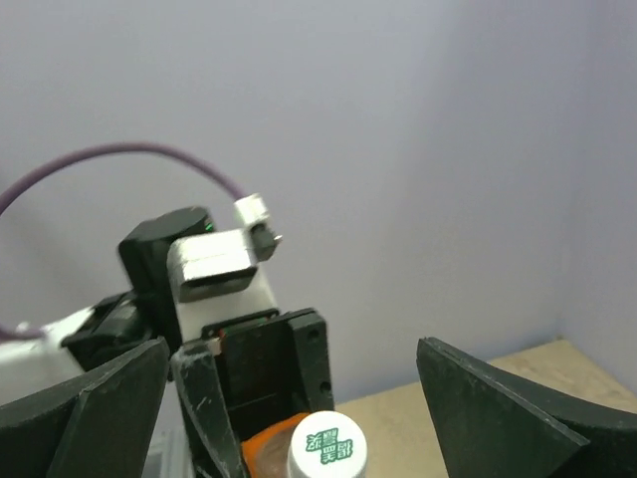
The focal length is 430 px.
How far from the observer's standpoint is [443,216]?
0.761 metres

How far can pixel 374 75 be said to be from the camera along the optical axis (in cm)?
65.1

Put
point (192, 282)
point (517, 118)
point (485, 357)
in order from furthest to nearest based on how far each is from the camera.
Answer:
point (485, 357) → point (517, 118) → point (192, 282)

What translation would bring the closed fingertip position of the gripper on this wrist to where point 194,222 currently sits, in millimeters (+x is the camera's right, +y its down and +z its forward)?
(-79, -49, 158)

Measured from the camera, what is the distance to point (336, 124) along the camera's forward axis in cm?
66.6

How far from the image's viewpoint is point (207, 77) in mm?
602

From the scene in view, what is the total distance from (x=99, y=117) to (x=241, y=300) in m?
0.469

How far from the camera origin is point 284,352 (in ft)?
0.841

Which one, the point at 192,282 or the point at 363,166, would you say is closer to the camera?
the point at 192,282

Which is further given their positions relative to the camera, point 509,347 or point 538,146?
point 509,347

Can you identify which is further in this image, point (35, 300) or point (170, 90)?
point (35, 300)

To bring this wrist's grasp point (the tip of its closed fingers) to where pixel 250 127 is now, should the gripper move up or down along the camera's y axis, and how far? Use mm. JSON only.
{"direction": "up", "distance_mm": 202}

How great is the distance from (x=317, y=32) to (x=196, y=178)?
27.4cm

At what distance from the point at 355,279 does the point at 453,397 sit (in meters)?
0.656

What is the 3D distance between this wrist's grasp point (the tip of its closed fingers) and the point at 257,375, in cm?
11.3

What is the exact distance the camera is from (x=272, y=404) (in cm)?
25.0

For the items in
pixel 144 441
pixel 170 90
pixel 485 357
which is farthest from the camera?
pixel 485 357

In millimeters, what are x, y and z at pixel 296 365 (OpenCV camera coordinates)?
(-13, 74, 252)

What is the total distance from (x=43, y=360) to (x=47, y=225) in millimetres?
350

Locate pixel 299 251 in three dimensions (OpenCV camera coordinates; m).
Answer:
(-0.034, 0.021, 0.727)

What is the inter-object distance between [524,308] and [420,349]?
0.823m

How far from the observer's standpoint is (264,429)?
0.805 ft

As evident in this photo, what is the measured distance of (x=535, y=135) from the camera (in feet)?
2.434

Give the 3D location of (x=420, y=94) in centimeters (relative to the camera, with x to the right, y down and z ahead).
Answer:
(15.7, -22.4, 67.6)

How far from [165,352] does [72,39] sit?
0.575 metres

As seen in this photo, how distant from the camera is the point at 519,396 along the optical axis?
0.286ft

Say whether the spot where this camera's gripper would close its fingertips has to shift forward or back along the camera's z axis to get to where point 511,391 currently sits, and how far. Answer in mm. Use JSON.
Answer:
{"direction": "back", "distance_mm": 56}
